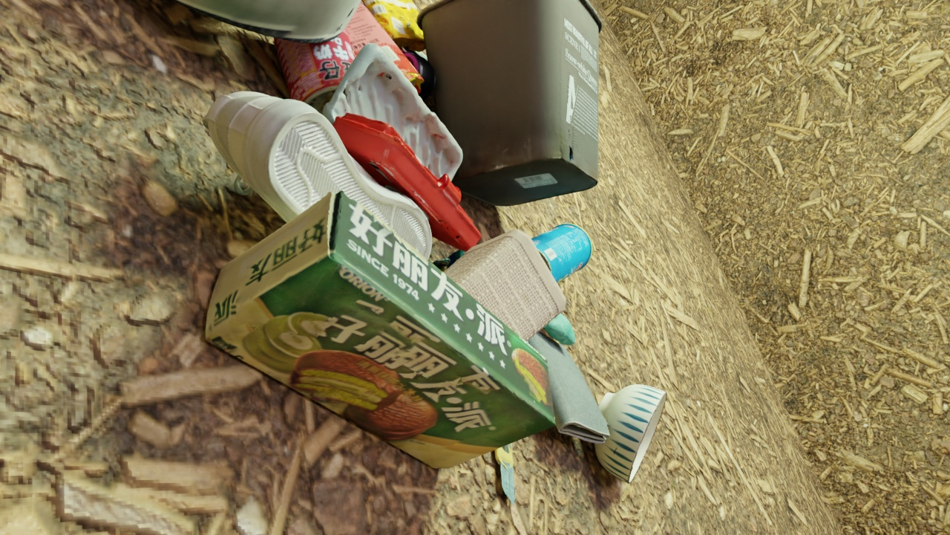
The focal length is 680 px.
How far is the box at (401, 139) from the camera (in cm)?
62.3
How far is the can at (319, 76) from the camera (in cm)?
61.3
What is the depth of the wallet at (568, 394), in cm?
77.6
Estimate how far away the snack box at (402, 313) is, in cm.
47.9
